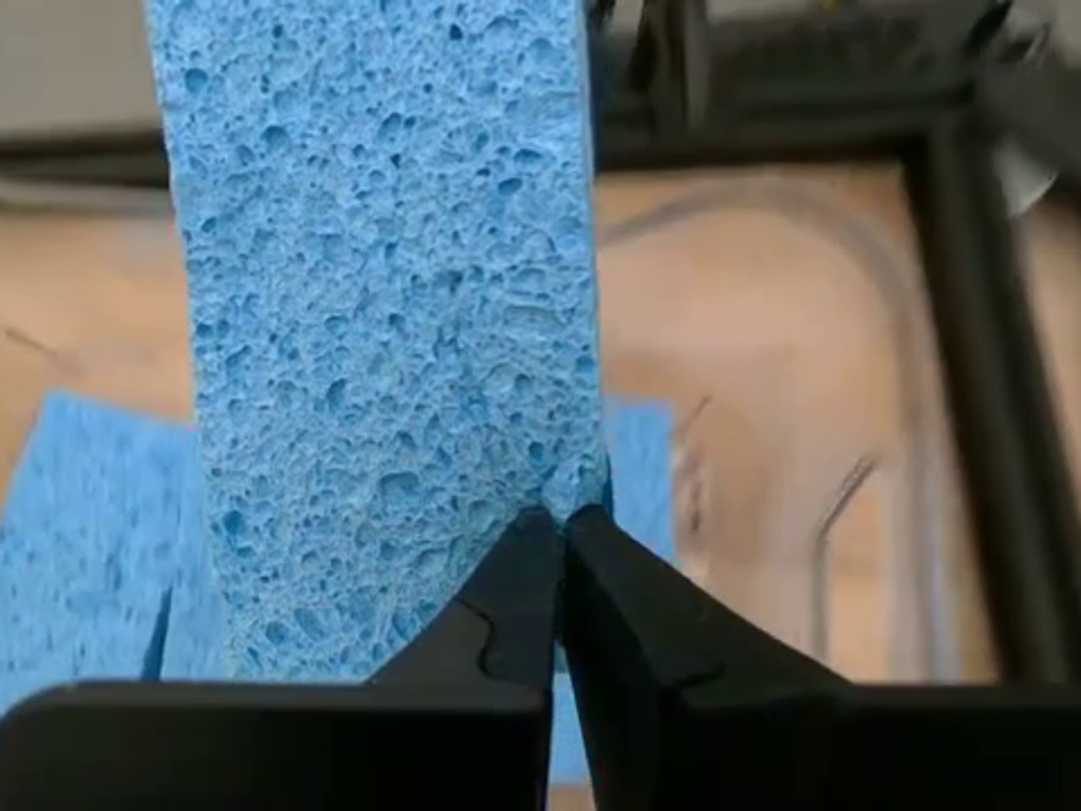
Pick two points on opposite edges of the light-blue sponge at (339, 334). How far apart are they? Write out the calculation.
Physical size ≈ 6.1 cm
Endpoints: (193, 343), (595, 320)
Size in the image = √((595 - 193)² + (343 - 320)²) = 403 px
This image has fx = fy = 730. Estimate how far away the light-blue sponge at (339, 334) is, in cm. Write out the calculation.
Distance from the camera = focal length × physical size / size in the image = 730 × 6.1 / 403 = 11.0 cm
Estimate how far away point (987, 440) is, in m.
0.21
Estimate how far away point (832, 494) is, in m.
0.22
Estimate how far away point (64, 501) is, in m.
0.22
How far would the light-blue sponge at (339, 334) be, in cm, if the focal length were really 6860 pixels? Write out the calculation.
Distance from the camera = focal length × physical size / size in the image = 6860 × 6.1 / 403 = 103.8 cm
